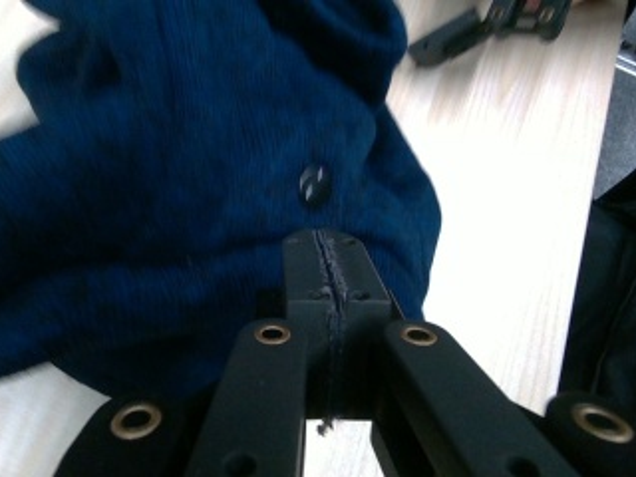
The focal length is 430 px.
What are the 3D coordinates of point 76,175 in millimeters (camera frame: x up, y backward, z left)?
(18, -116, 68)

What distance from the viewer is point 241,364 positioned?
0.211 feet

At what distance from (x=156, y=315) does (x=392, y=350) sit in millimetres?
81

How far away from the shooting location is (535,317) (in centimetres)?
23.6

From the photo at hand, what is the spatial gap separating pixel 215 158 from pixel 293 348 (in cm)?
7.6

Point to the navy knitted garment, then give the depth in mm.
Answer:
[158, 187], 124 mm

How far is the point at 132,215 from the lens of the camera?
124 millimetres

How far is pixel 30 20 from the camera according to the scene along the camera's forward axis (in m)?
0.221

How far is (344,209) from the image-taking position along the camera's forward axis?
13.6 cm

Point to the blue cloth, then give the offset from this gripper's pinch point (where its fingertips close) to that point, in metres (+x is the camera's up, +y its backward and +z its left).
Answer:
(187, 169), offset (0.028, -0.011, 0.038)

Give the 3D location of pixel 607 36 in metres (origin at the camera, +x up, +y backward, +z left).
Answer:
(0.134, -0.302, -0.190)

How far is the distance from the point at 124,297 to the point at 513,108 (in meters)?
0.248

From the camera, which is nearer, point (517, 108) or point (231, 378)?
point (231, 378)

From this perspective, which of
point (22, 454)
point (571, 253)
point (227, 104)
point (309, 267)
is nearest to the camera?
point (309, 267)

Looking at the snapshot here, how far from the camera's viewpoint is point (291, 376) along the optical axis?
62 mm

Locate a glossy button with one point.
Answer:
[315,183]

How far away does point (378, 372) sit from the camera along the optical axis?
0.078m

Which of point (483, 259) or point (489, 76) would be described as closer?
point (483, 259)

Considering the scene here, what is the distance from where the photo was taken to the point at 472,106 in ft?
0.871

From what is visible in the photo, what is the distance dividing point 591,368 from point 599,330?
0.029 meters
